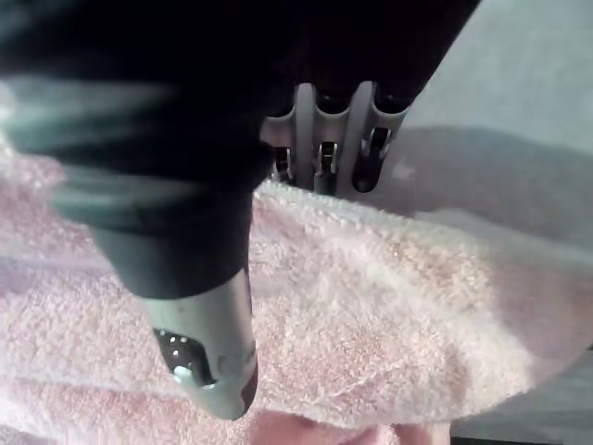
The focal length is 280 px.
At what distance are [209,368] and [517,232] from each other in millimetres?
152

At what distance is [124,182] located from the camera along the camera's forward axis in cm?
5.0

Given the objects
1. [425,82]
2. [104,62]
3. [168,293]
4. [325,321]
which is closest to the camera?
[104,62]

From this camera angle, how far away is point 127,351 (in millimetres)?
106

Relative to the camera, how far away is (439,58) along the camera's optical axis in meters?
0.076

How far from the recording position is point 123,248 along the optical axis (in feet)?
0.185

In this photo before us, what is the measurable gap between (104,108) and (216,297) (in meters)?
0.042

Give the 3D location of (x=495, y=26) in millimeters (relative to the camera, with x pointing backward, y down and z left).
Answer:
(-103, -79, -79)

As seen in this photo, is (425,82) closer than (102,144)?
No

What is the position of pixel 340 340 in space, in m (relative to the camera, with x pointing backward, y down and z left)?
(-0.110, 0.042, -0.021)

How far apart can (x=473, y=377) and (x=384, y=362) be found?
4.4 cm

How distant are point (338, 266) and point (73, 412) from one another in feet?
0.415

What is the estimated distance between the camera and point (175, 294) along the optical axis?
6.1cm

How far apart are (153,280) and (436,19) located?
0.087 meters

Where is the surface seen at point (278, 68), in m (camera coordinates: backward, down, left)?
(-0.053, -0.032, 0.002)

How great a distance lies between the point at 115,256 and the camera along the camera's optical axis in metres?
0.059

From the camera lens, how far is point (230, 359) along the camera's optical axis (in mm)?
70

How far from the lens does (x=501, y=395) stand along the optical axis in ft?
0.382

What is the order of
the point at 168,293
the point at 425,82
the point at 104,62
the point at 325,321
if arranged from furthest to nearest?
1. the point at 325,321
2. the point at 425,82
3. the point at 168,293
4. the point at 104,62

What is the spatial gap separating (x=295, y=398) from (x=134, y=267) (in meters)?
0.084

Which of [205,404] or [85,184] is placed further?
[205,404]

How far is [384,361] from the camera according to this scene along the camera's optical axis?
11.2 cm
